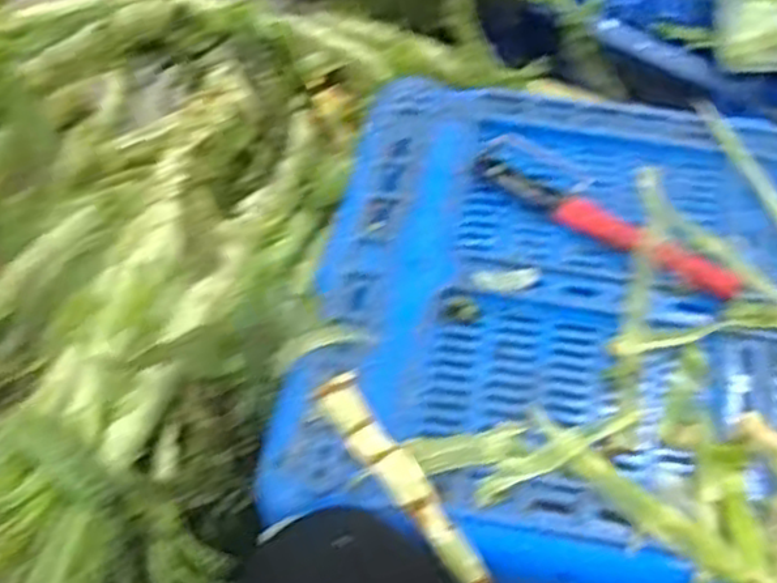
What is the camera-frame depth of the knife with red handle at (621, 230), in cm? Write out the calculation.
Opposite edges: (476, 165), (743, 294)
Real size across the view ≈ 21.3 cm
Apparent size = sqrt((743 - 476)^2 + (294 - 165)^2) = 297 px
Focal length ≈ 880 px
Distance from the camera = focal length * real size / apparent size = 880 * 21.3 / 297 = 63.1 cm
